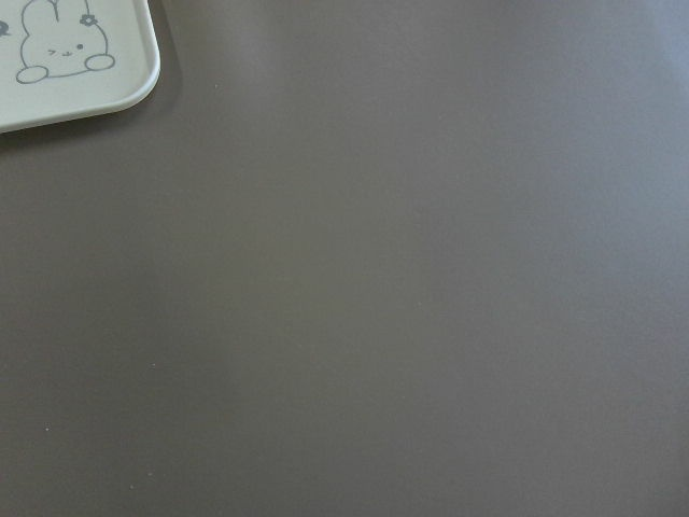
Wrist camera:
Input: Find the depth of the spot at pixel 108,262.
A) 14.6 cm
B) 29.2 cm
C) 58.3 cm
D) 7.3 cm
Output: B
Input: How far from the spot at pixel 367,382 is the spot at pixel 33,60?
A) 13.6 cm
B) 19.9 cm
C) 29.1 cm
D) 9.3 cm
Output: C
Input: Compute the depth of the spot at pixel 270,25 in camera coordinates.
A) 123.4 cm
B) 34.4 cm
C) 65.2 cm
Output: B
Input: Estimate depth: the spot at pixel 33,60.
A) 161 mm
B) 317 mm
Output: B
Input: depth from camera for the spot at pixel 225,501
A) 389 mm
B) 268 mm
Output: B
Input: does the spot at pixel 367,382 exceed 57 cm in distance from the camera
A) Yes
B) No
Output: B
